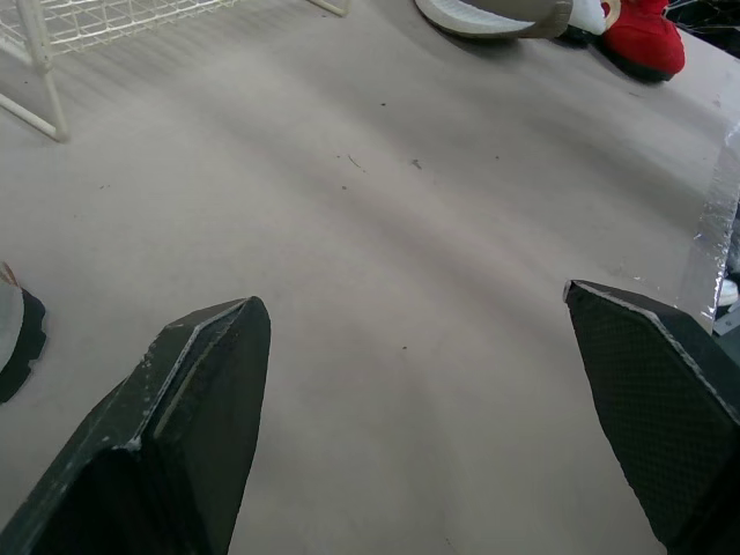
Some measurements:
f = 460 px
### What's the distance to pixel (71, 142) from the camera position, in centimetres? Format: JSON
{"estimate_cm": 18.0}

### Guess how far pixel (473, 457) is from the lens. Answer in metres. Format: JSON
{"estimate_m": 0.139}

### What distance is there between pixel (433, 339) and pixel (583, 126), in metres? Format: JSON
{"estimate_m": 0.242}

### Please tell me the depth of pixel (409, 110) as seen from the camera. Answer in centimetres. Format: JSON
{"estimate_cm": 27.2}

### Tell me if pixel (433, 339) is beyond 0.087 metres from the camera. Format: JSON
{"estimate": true}

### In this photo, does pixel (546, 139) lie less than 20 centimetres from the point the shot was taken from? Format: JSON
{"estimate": false}

